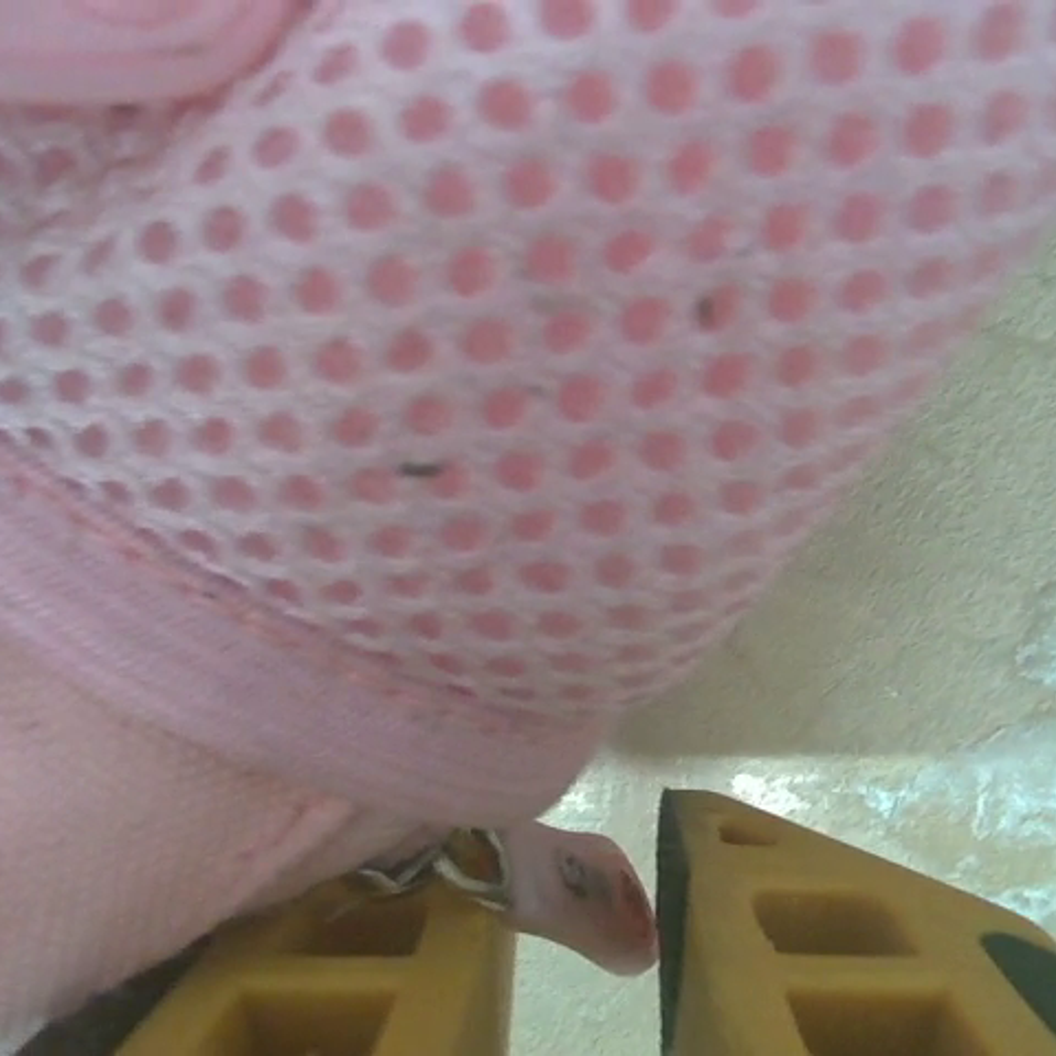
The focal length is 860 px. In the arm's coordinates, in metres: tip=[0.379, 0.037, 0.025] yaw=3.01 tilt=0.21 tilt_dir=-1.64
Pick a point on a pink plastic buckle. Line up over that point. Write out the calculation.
Pink plastic buckle: pixel (78, 53)
Where the gripper would land: (607, 851)
Gap right in the picture ≈ -0.024 m
Gap up in the picture ≈ 0.069 m
Picture right, in the arm's axes = (cos(yaw), sin(yaw)) = (cos(3.01), sin(3.01)) = (-0.991, 0.131)
Picture up, in the arm's axes = (-sin(yaw), cos(yaw)) = (-0.131, -0.991)
Move = gap right × picture right + gap up × picture up = -0.024 × (-0.991, 0.131) + 0.069 × (-0.131, -0.991) = (0.015, -0.072) m
New position = tip + move = (0.379, 0.037) + (0.015, -0.072) = (0.394, -0.035) m
Distance to move = √(0.015² + (-0.072)²) = 0.074 m
Lined up already (within 0.02 m)? 0.074 ≥ 0.02, so no
